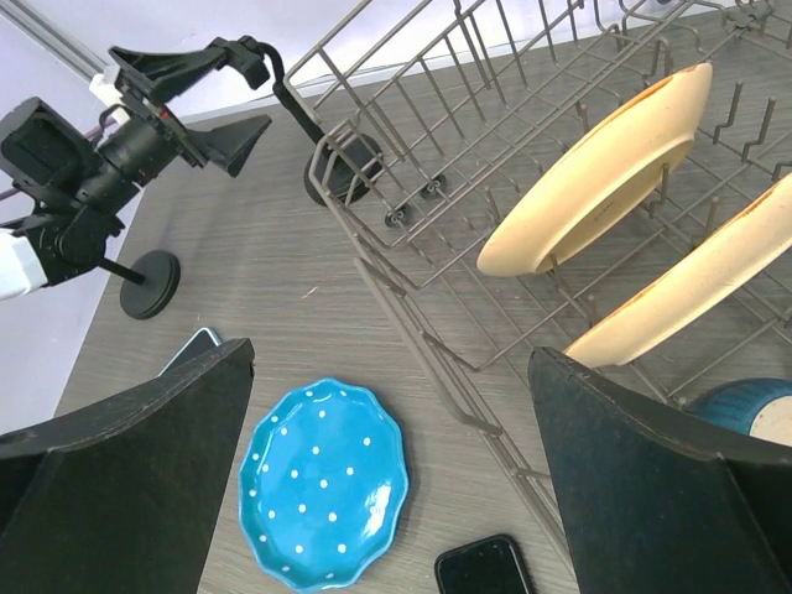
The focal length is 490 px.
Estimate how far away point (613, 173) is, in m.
0.277
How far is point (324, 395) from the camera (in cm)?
51.9
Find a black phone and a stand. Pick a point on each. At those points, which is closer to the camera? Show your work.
Black phone: at (488, 566), depth ≈ 39.5 cm
Stand: at (150, 285), depth ≈ 71.7 cm
Depths: 39.5 < 71.7
Answer: black phone
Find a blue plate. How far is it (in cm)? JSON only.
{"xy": [323, 473], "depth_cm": 48.8}
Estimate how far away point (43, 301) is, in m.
0.779
